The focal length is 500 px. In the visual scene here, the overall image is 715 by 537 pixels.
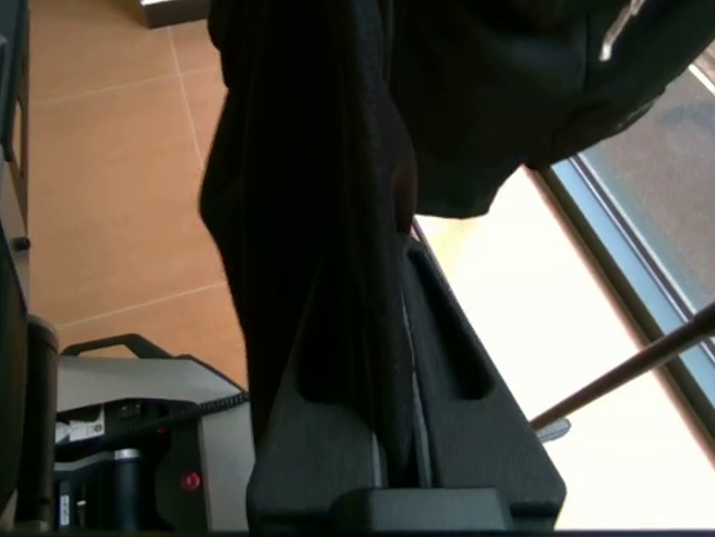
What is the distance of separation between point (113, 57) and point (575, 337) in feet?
5.281

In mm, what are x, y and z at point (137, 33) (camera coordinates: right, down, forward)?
(-742, -795, 1633)

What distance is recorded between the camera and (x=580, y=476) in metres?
1.069

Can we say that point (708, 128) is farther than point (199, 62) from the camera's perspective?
No

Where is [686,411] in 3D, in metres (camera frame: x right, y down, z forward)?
(0.739, 0.322, 1.142)

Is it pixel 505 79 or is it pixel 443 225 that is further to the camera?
pixel 443 225

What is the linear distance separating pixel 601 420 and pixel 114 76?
65.82 inches

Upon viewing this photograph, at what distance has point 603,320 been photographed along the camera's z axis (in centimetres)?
123.5

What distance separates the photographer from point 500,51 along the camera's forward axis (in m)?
0.468

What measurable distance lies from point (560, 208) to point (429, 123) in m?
0.955

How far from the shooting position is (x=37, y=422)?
39.0 cm

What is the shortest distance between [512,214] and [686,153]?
41.1cm

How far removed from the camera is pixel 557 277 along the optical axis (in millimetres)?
1288

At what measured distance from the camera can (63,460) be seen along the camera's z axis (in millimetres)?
833

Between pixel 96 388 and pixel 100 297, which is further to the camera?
pixel 100 297

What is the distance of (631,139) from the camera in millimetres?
1230

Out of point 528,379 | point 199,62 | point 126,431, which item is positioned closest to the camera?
point 126,431

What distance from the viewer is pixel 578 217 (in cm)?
134.5

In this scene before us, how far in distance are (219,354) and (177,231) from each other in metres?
0.362

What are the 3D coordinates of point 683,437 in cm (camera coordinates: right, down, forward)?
(71.4, 37.1, 111.4)

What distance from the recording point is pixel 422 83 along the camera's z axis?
52.0 cm

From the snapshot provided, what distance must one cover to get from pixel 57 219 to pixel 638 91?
1325mm

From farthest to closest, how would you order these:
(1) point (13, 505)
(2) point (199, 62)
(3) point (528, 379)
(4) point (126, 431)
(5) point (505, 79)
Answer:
1. (2) point (199, 62)
2. (3) point (528, 379)
3. (4) point (126, 431)
4. (5) point (505, 79)
5. (1) point (13, 505)
